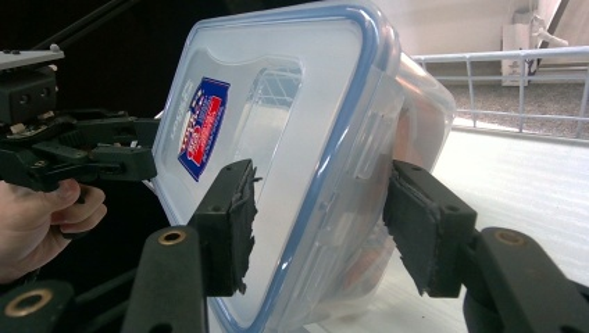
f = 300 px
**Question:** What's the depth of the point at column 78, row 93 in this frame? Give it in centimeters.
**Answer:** 101.9 centimeters

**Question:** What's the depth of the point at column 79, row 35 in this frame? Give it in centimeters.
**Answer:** 95.4 centimeters

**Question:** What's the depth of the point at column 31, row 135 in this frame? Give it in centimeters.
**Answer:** 22.2 centimeters

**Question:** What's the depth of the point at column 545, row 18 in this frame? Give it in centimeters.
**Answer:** 120.7 centimeters

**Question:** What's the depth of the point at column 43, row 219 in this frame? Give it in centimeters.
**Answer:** 24.2 centimeters

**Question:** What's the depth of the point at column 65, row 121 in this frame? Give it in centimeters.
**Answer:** 24.8 centimeters

